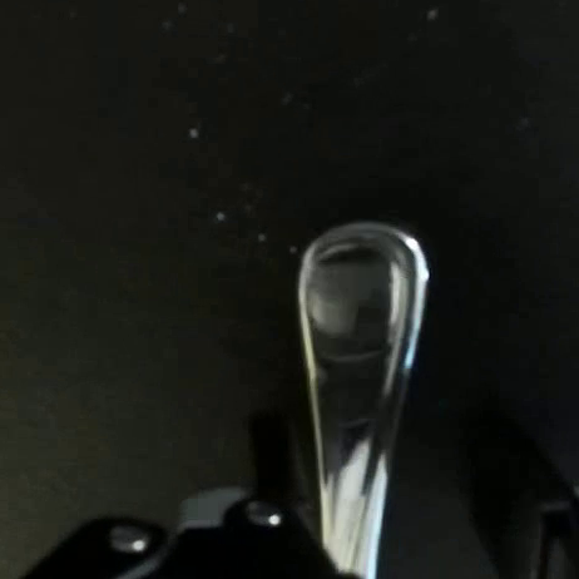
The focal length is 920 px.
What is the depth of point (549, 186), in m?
0.17
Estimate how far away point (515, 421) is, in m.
0.18
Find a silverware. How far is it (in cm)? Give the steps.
Position in the image: (365, 271)
Endpoints: (321, 520), (373, 223)
Apparent size = sqrt((373 - 321)**2 + (520 - 223)**2) = 302 px
Actual size ~ 5.8 cm
Depth = focal length * actual size / apparent size = 920 * 5.8 / 302 = 17.7 cm
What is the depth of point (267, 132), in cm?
17.1
